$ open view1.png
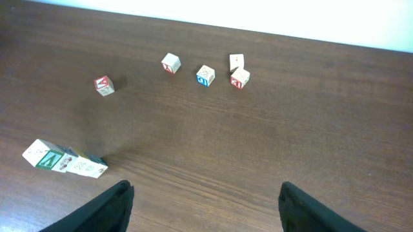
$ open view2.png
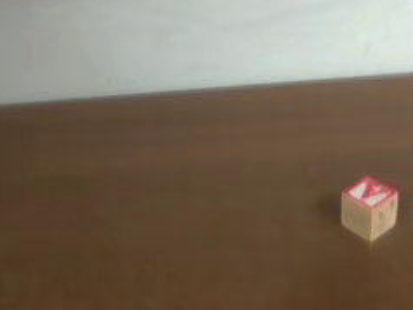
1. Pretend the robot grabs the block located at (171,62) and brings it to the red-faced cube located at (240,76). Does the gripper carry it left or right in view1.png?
right
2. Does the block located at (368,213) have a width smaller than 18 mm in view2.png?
no
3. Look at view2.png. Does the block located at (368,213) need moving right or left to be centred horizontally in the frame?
left
